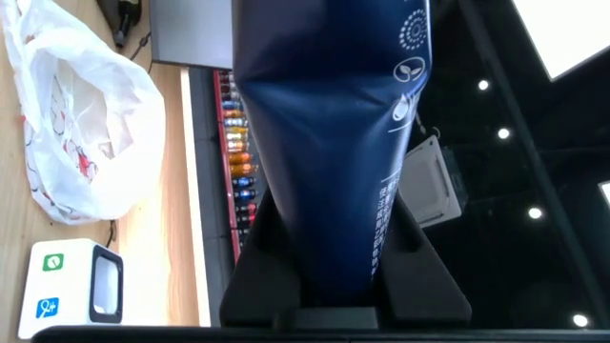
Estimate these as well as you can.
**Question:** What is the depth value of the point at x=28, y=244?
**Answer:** 33.8 cm.

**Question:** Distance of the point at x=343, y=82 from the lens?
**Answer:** 5.4 cm.

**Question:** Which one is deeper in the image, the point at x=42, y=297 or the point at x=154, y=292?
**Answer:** The point at x=154, y=292.

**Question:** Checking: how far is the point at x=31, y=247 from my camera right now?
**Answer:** 34.3 cm.

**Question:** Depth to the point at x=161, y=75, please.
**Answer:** 86.6 cm.

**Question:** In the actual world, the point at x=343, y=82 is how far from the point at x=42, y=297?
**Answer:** 40.3 cm.

